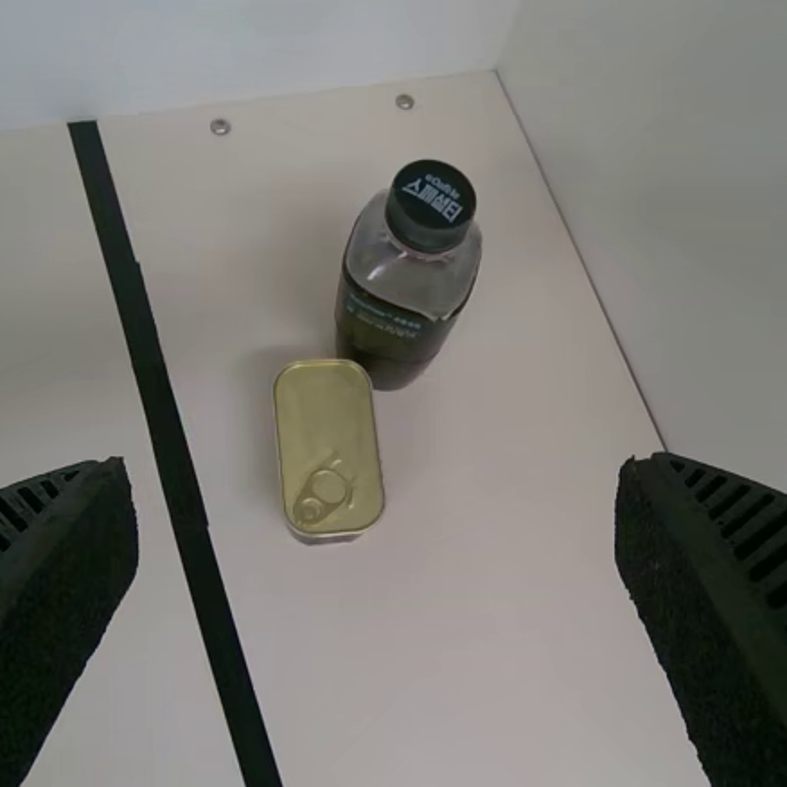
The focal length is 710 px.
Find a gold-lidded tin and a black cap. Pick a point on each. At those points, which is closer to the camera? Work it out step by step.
Gold-lidded tin: at (324, 396), depth ≈ 39.9 cm
Black cap: at (432, 202), depth ≈ 31.4 cm
Comparison: 31.4 < 39.9
Answer: black cap
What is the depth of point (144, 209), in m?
0.465
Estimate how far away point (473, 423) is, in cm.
46.5
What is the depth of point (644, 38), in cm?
41.0
